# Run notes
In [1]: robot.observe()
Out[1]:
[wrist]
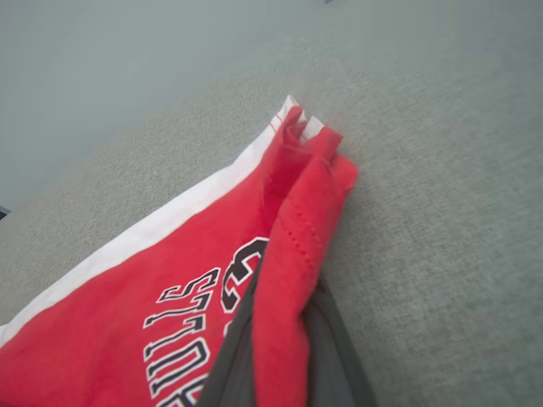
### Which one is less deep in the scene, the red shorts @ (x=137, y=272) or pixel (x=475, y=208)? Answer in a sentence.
I'd say pixel (x=475, y=208).

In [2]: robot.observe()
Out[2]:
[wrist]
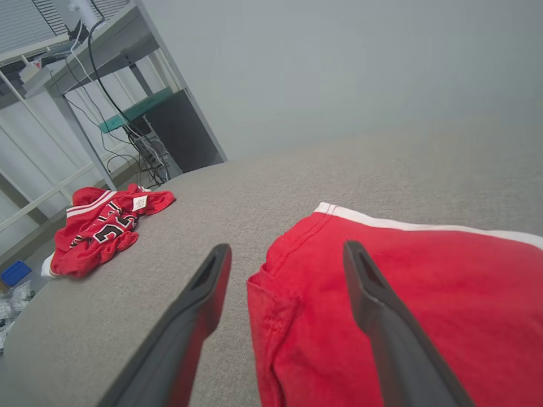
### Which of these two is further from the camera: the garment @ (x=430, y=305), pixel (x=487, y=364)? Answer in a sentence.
I'd go with the garment @ (x=430, y=305).

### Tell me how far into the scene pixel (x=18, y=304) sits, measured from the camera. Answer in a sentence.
I'd estimate 121 cm.

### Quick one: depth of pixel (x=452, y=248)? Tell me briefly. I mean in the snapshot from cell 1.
Around 9 cm.

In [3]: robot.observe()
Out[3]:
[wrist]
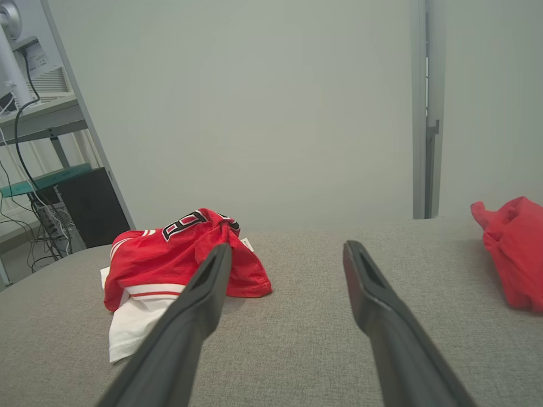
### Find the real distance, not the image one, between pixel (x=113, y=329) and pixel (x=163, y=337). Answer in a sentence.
It's about 30 cm.

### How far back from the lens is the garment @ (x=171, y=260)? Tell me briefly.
Somewhere near 34 cm.

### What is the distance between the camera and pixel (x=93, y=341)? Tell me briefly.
33 cm.

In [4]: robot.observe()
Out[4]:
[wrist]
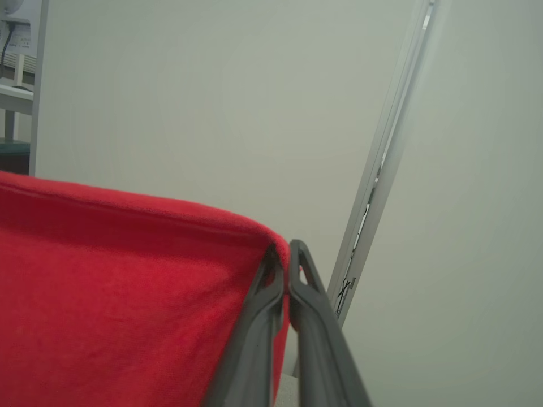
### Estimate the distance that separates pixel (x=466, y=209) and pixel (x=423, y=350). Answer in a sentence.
I'd say 36 cm.

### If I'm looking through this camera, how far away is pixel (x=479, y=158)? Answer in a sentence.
It's roughly 60 cm from the lens.

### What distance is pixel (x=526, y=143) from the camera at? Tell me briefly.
Close to 57 cm.

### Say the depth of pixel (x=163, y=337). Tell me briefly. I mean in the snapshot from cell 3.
Around 7 cm.

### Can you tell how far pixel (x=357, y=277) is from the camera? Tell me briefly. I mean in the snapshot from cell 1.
Close to 10 cm.

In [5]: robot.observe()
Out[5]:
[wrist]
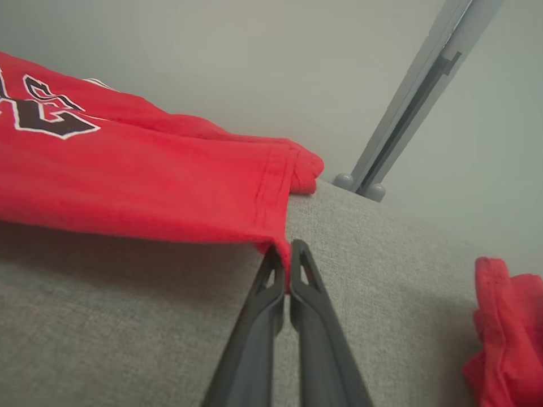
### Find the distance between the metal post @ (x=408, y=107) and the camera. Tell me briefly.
Around 48 cm.

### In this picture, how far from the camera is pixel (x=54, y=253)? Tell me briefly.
About 14 cm.

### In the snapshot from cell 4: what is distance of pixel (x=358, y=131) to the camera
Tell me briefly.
67 cm from the camera.

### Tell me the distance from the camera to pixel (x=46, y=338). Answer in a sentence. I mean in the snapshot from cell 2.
It's 36 cm away.

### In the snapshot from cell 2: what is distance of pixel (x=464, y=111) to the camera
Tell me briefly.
Roughly 60 cm.

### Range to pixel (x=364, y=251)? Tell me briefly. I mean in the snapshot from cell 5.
Roughly 21 cm.

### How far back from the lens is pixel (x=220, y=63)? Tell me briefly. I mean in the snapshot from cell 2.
Somewhere near 80 cm.

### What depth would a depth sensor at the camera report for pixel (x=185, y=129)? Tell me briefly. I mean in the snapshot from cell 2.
Around 182 cm.

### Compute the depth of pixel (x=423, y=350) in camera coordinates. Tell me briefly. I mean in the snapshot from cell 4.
Around 66 cm.

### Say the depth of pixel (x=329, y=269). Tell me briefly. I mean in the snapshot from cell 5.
Roughly 19 cm.

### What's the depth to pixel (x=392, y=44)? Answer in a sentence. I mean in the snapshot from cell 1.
It's about 17 cm away.

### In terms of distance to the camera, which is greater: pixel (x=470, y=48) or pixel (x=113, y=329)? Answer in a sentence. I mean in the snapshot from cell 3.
Pixel (x=470, y=48) is farther.

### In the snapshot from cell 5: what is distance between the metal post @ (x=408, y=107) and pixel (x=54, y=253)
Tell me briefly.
Somewhere around 52 cm.

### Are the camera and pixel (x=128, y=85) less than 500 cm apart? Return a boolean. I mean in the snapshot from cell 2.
True

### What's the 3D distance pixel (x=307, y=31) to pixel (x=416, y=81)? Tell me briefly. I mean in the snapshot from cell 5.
19 cm

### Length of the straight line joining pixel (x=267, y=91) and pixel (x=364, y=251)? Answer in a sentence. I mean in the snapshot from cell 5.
It's about 41 cm.

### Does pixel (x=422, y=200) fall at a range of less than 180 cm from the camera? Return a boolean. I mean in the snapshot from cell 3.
True

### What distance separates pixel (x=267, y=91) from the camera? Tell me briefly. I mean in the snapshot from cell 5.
53 cm.

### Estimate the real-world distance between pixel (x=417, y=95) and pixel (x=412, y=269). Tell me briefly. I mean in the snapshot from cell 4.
Estimated: 40 cm.

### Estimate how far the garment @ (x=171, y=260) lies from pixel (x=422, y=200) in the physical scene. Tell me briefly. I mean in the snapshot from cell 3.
Around 68 cm.

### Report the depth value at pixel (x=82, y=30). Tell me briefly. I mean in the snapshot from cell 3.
Roughly 83 cm.

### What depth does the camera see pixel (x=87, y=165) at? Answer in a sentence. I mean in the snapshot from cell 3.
I'd estimate 174 cm.

